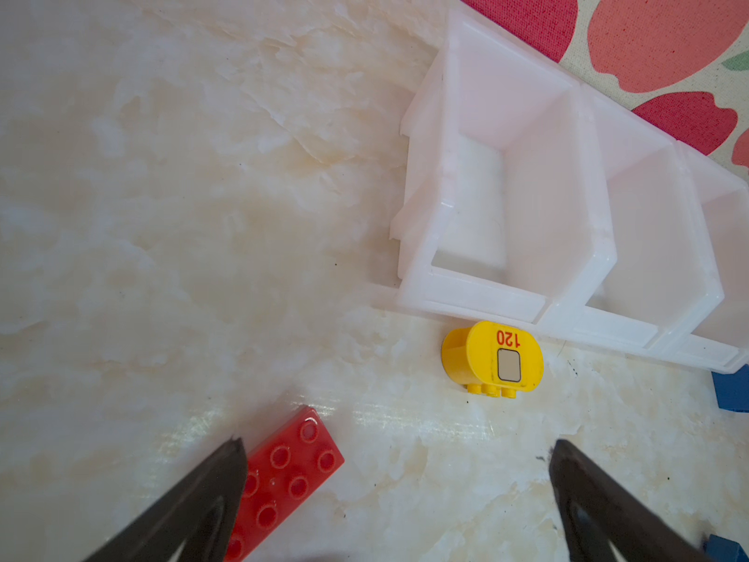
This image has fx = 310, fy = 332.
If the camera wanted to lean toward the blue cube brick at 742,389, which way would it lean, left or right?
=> right
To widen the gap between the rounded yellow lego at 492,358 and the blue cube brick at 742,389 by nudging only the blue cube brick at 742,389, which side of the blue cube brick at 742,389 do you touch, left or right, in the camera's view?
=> left
